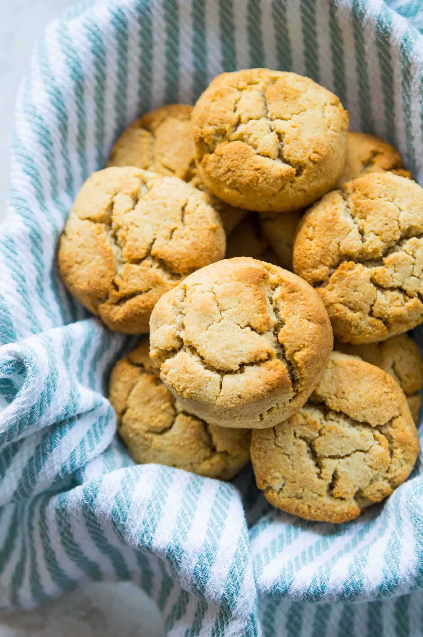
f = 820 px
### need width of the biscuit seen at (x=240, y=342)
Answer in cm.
6.4 cm

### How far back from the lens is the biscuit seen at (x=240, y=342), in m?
0.284 m

